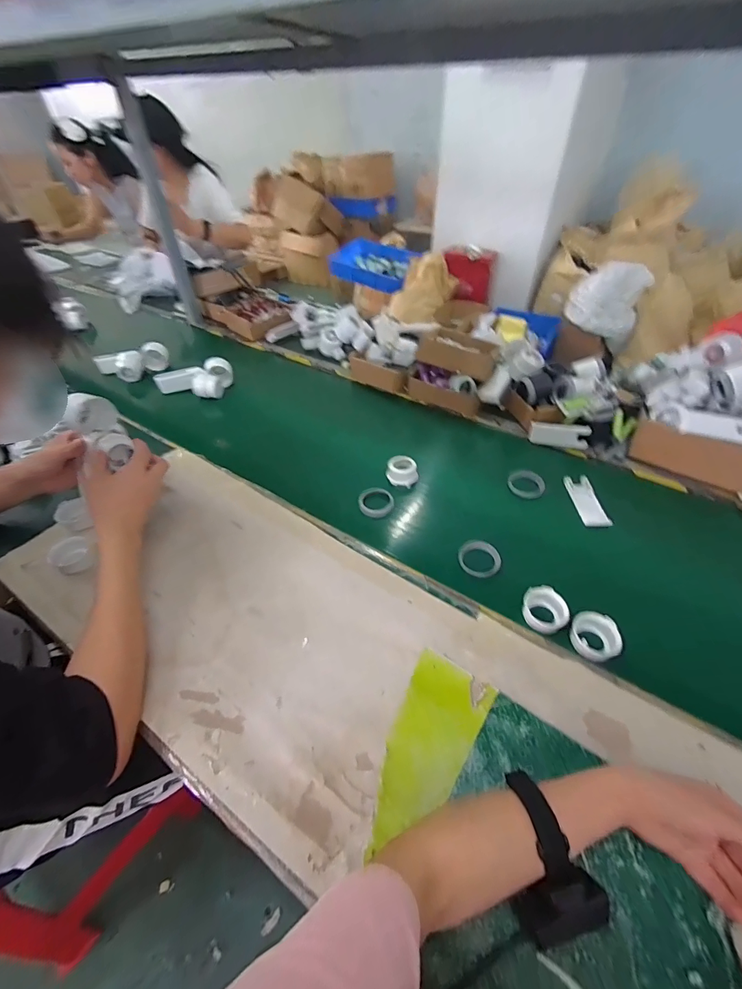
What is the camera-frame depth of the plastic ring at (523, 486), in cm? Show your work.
Edges: (507, 485), (545, 485)
Real size parallel to the image plane ≈ 6.9 cm
Size in the image = 545 - 507 = 38 px
Focal length ≈ 400 px
Depth = focal length * real size / size in the image = 400 * 6.9 / 38 = 72.6 cm
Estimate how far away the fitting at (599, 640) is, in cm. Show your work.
Edges: (569, 637), (622, 637)
Real size parallel to the image plane ≈ 6.8 cm
Size in the image = 622 - 569 = 53 px
Depth = focal length * real size / size in the image = 400 * 6.8 / 53 = 51.3 cm
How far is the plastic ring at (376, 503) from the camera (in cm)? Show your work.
Edges: (357, 503), (395, 503)
Real size parallel to the image plane ≈ 6.4 cm
Size in the image = 395 - 357 = 38 px
Depth = focal length * real size / size in the image = 400 * 6.4 / 38 = 67.4 cm
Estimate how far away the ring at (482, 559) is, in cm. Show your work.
Edges: (457, 559), (501, 559)
Real size parallel to the image plane ≈ 6.7 cm
Size in the image = 501 - 457 = 44 px
Depth = focal length * real size / size in the image = 400 * 6.7 / 44 = 60.9 cm
